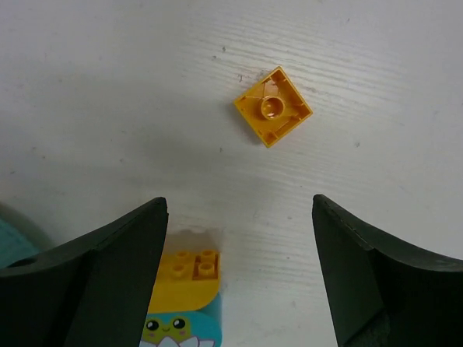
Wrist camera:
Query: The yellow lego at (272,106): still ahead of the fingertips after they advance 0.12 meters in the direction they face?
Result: nope
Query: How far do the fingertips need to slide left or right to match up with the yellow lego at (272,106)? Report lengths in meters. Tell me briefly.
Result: Something like 0.02 meters to the right.
